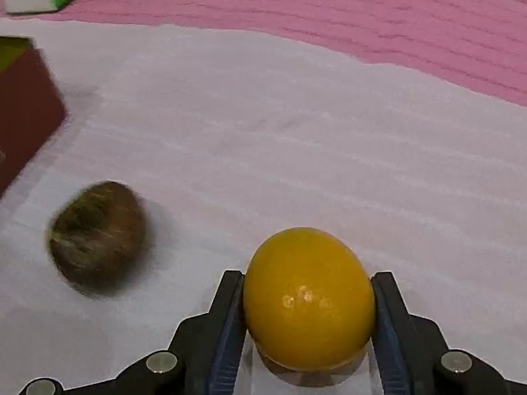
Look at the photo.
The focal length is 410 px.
Question: which is nearer, the round yellow-orange citrus fruit at column 309, row 299 or the wrinkled dark brown fruit at column 97, row 236
Format: JSON
Answer: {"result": "round yellow-orange citrus fruit"}

Question: The round yellow-orange citrus fruit at column 309, row 299 less wide than 5 cm? Format: JSON
Answer: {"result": true}

Question: Please give distance of the wrinkled dark brown fruit at column 97, row 236 from the round yellow-orange citrus fruit at column 309, row 299. In cm, please. Format: JSON
Answer: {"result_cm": 8.1}

